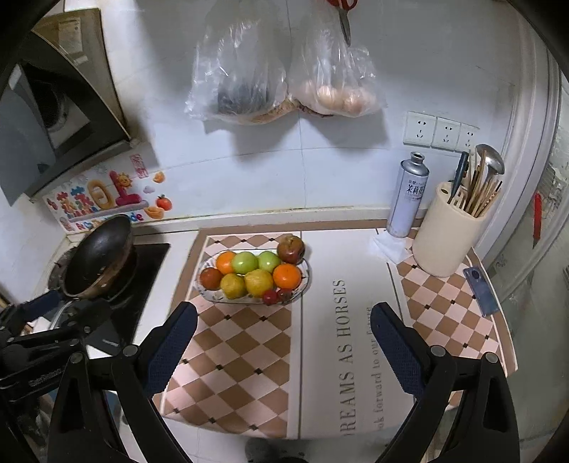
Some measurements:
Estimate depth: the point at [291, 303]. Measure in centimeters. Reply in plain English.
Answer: The point at [291, 303] has a depth from the camera of 47 cm.
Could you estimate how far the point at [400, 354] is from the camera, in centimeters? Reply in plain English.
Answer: Relative to the camera, the point at [400, 354] sits at a depth of 8 cm.
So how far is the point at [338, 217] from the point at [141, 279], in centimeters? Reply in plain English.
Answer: In the real scene, the point at [338, 217] and the point at [141, 279] are separated by 61 cm, point to point.
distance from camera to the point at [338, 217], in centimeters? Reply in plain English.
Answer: Along the camera's viewing axis, the point at [338, 217] is 63 cm out.
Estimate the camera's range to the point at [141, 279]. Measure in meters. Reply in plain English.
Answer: In this image, the depth of the point at [141, 279] is roughly 0.55 m.
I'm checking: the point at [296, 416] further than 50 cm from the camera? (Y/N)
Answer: N
